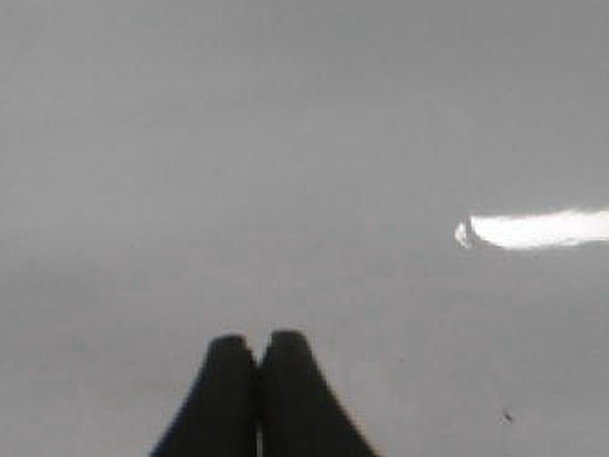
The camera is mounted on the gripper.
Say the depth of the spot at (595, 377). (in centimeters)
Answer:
It's roughly 22.7 cm from the lens.
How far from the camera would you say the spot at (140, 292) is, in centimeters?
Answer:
Looks like 23.7 cm.
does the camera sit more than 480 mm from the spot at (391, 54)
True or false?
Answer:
false
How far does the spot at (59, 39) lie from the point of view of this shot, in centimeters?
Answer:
Roughly 23.4 cm from the viewpoint.
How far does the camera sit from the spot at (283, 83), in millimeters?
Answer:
230 mm from the camera.
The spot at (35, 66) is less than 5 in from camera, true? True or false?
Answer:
false
